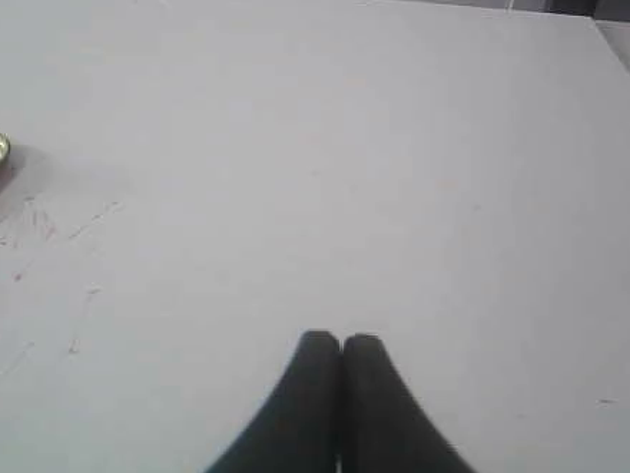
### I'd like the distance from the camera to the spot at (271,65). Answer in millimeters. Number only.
557

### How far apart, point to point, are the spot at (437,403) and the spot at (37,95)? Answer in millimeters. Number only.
351

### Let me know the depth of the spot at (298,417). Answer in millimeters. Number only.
89

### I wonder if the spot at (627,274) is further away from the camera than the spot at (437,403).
Yes

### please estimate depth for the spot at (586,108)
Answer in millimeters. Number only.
535

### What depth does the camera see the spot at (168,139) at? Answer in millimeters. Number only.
466

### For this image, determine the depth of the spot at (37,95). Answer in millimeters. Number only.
498

